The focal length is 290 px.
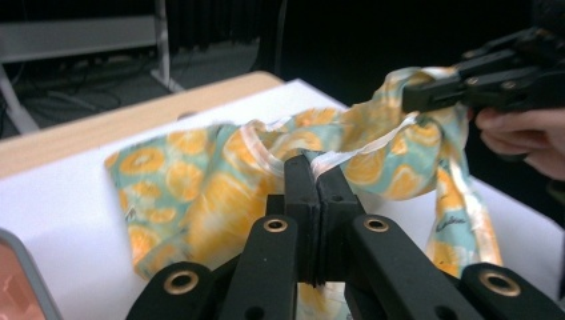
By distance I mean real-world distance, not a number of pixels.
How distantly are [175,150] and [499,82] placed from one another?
31.5 cm

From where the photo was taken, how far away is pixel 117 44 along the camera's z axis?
4.569ft

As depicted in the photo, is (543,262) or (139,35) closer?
(543,262)

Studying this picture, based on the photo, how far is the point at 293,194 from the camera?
0.280 feet

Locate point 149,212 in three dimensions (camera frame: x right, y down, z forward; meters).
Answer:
(-0.131, 0.052, 0.285)

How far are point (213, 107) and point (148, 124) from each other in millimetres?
109

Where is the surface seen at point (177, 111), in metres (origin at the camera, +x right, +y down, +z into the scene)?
(-0.165, -0.077, 0.456)

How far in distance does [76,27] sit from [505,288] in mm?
1644

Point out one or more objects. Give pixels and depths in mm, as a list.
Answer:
- cloth (173,180): 312 mm

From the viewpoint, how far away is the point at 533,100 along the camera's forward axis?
200mm

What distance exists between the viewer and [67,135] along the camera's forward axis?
37.3 centimetres

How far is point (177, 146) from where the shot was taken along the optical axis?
0.345 meters

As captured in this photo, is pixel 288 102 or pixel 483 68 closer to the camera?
pixel 483 68

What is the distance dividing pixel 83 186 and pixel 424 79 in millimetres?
348

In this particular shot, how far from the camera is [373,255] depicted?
60 mm

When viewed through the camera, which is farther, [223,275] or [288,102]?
[288,102]

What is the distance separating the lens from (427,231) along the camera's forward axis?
343mm

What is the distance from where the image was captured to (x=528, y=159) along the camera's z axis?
0.863ft
